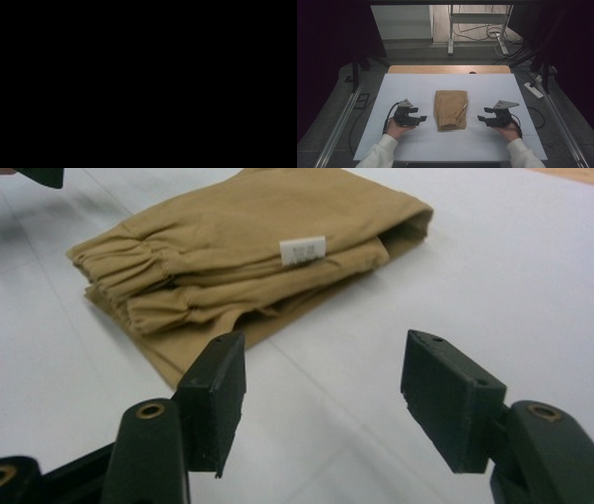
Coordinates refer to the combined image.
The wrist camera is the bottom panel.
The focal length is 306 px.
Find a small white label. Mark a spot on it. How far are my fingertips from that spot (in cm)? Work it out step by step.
Where the fingertips would meet: pixel (320, 353), depth ≈ 11.2 cm
Small white label: pixel (304, 250), depth ≈ 18.7 cm
Ahead = object depth - fingertip depth = 18.7 - 11.2 = 7.5 cm
Right of the fingertips ≈ -0.4 cm
Down from the fingertips ≈ -5.8 cm
Distance = √(ahead² + right² + down²) = √(7.5² + (-0.4)² + (-5.8)²) = 9.5 cm
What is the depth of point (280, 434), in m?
0.151
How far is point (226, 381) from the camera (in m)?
0.078
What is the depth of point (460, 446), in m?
0.073
